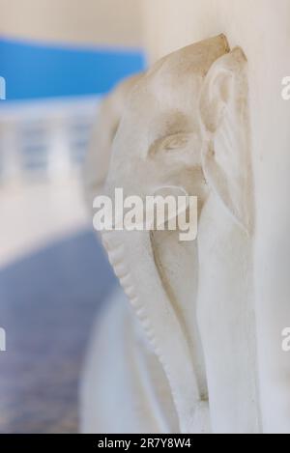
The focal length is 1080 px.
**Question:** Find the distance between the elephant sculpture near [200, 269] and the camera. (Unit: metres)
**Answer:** 1.654m

